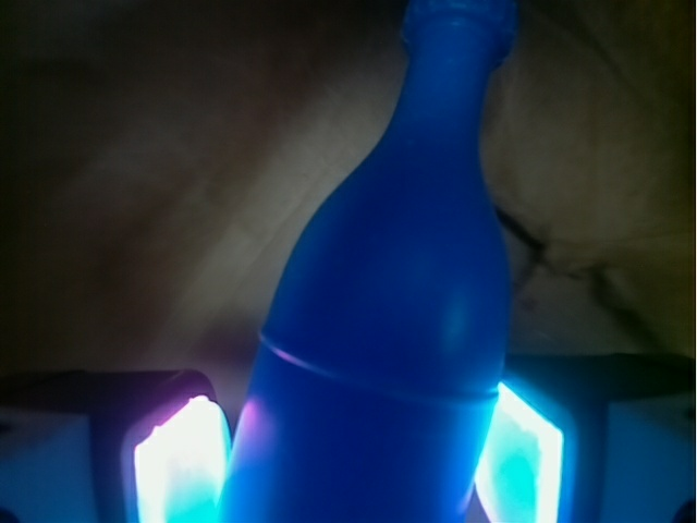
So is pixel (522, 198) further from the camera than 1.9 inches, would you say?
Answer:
Yes
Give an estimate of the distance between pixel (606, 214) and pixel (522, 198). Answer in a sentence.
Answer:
I'd say 1.1 inches.
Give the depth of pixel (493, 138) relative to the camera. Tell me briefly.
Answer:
Approximately 4.0 inches.
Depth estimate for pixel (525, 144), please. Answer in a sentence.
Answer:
The depth is 4.0 inches.
